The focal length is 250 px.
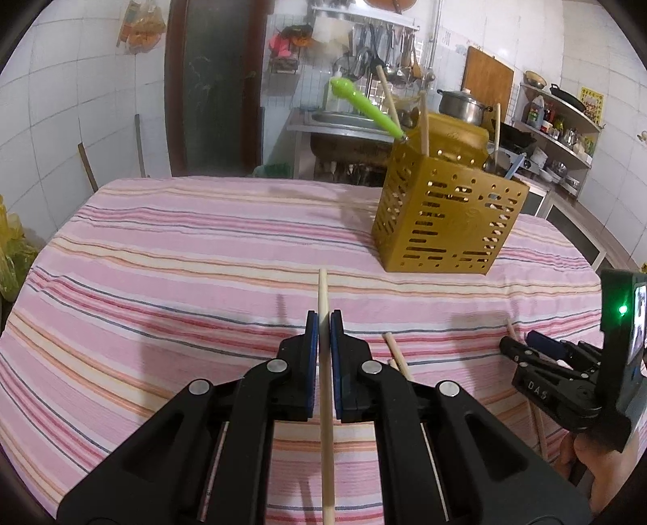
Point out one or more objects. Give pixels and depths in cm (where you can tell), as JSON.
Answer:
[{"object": "pink striped cloth", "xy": [181, 250], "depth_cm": 23.7}, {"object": "yellow perforated utensil holder", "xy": [449, 210], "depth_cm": 21.4}, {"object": "green-handled utensil", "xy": [364, 106], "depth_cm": 18.3}, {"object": "wooden chopstick", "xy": [324, 299]}]

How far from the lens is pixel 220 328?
180mm

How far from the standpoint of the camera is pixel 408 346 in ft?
0.616

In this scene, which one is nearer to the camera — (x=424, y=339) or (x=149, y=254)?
(x=424, y=339)

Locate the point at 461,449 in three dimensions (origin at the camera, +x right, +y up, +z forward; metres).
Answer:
(0.033, -0.046, 0.040)

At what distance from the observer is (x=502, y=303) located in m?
0.232

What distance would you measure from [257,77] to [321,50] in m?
0.397

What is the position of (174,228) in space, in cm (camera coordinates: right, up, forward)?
(-17.8, 3.4, 26.1)

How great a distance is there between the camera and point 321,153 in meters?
1.008

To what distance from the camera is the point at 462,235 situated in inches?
9.25

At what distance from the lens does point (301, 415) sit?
0.208ft

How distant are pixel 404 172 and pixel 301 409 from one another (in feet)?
0.702

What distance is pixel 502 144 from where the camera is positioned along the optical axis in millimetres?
1076

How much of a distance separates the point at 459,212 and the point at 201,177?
390 millimetres

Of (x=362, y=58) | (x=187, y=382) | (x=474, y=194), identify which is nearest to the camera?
(x=187, y=382)

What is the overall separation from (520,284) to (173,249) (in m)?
0.433

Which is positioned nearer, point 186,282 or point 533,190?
point 186,282

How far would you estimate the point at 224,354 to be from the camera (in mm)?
163
